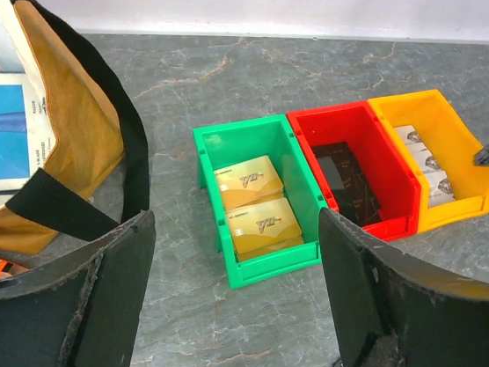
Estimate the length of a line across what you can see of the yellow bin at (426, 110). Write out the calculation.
Actual size ≈ 18.1 cm
Edges: (417, 92), (465, 218)
Size in the image = √((465 - 417)² + (218 - 92)²) = 135 px
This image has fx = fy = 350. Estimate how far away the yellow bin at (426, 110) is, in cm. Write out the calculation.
Depth = focal length × actual size / size in the image = 350 × 18.1 / 135 = 46.9 cm
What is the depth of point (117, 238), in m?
0.109
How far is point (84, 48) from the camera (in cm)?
32.0
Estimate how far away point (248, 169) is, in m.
0.461
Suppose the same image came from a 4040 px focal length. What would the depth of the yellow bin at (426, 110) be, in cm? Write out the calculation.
Depth = focal length × actual size / size in the image = 4040 × 18.1 / 135 = 541.7 cm
